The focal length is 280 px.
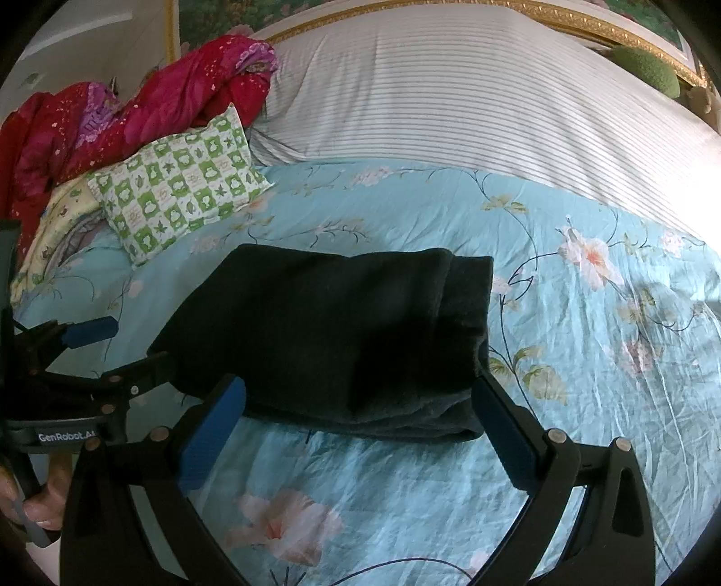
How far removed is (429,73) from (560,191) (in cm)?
29.6

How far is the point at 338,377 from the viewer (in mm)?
151

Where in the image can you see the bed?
[586, 406]

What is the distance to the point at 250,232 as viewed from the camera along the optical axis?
0.405 m

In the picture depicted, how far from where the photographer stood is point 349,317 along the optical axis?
16.6 cm

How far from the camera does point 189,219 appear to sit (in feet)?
1.464

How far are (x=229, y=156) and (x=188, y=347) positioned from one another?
472 millimetres

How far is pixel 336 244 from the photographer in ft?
1.143

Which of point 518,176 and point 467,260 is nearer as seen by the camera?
point 467,260

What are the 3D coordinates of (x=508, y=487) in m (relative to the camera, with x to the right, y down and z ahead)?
(0.092, 0.115, 0.121)

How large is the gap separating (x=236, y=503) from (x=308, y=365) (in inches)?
4.20

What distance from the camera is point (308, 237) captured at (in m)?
0.371

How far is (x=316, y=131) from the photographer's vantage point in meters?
0.517

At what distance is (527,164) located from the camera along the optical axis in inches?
14.45

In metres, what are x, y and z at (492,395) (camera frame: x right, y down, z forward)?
(0.048, 0.035, 0.087)

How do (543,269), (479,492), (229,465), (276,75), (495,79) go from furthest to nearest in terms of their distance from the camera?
(276,75) > (495,79) > (543,269) > (229,465) > (479,492)

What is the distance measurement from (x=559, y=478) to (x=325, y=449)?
147 mm

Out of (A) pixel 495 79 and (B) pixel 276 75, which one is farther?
(B) pixel 276 75
